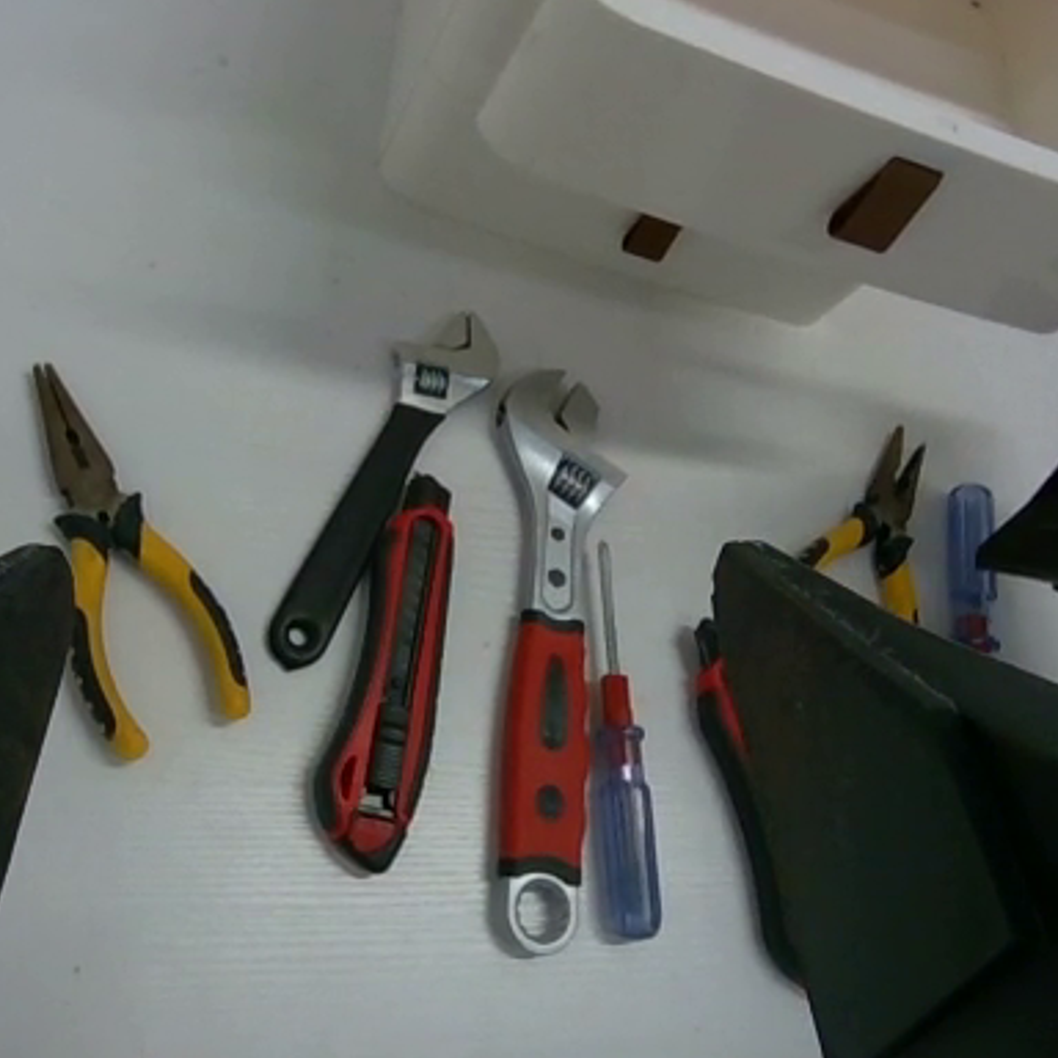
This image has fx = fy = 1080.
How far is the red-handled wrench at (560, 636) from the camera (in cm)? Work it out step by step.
Real size: about 24.8 cm
Edge pixels: (560, 373), (560, 946)
Apparent size = 946 - 373 = 573 px
Distance = focal length * real size / apparent size = 1080 * 24.8 / 573 = 46.7 cm
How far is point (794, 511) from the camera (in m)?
0.539
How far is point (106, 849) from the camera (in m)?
0.372
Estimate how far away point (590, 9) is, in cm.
33.8
